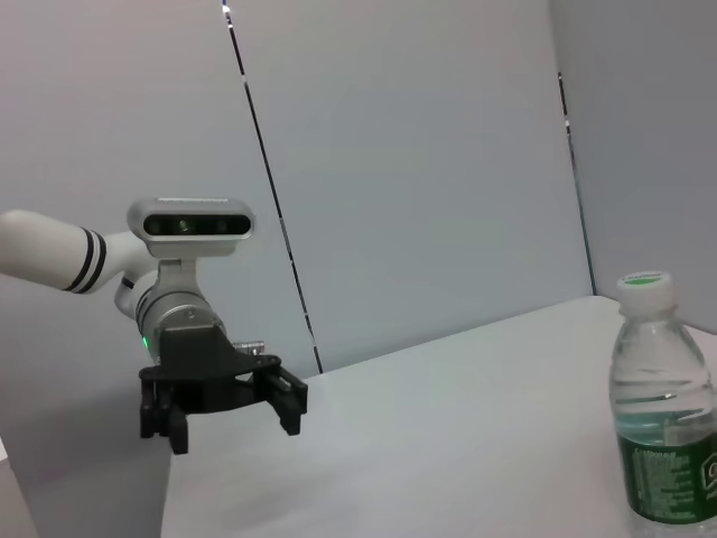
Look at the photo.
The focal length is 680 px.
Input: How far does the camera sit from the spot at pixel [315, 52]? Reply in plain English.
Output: The range from the camera to the spot at pixel [315, 52] is 844 mm.
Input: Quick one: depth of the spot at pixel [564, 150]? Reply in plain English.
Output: The camera sees the spot at pixel [564, 150] at a depth of 928 mm.
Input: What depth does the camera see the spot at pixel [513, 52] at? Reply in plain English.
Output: The spot at pixel [513, 52] is at a depth of 890 mm.
